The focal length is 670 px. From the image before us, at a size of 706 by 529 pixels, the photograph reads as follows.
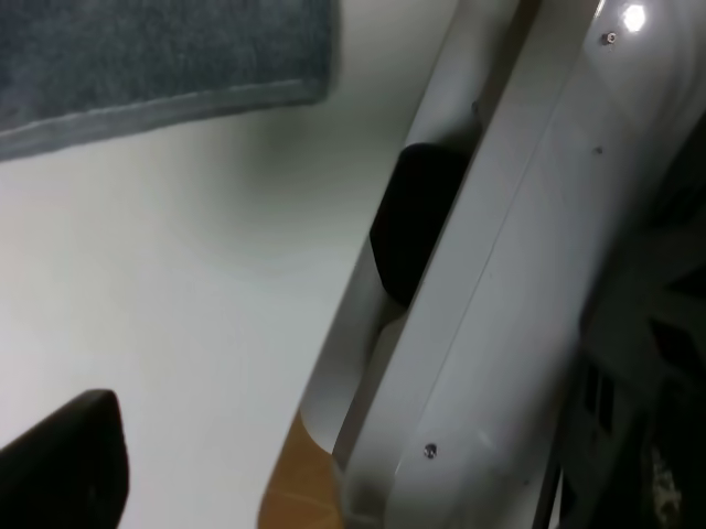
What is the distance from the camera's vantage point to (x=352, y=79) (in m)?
0.22

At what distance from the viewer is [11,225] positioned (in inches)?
8.04

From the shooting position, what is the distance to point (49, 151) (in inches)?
8.06

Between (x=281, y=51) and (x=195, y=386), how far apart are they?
0.11m

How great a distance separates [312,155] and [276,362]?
7.2 centimetres

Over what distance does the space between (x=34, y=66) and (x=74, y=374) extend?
0.10 m

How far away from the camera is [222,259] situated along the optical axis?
22.2 centimetres

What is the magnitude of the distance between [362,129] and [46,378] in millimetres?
130

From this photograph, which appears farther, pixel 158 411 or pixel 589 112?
pixel 589 112

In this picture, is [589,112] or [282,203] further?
[589,112]

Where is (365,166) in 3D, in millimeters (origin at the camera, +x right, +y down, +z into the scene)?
(4, -33, 228)

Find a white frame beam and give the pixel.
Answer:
(530, 220)

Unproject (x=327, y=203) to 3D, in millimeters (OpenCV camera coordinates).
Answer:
(-9, -20, 227)

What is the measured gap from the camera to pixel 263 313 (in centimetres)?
22.8

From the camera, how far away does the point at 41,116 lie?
0.655 ft

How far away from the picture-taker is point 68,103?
0.20 meters

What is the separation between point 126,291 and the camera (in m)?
0.22
